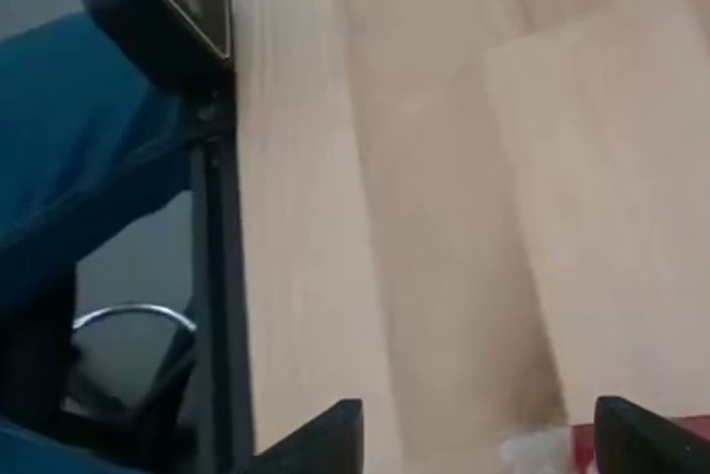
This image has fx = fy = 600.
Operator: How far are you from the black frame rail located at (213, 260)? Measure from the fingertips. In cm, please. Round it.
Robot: 13
